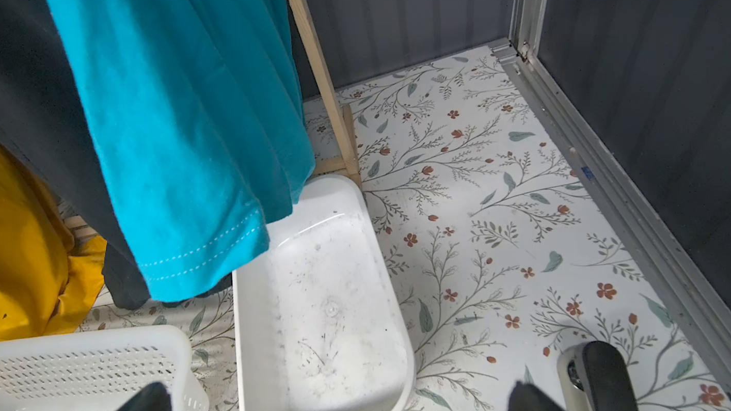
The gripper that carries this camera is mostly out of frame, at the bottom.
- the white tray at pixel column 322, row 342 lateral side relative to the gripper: left
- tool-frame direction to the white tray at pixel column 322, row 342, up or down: down
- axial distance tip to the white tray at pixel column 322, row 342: 0.213 m
